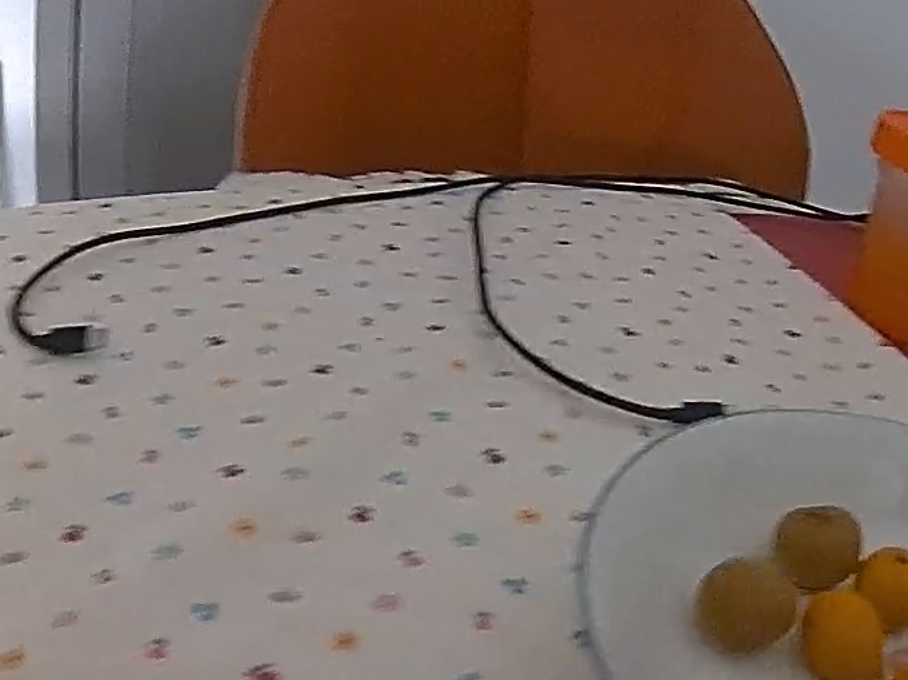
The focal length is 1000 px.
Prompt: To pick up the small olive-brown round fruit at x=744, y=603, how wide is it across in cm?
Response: 2.9 cm

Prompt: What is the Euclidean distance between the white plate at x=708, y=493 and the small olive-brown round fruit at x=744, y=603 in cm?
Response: 4.1 cm

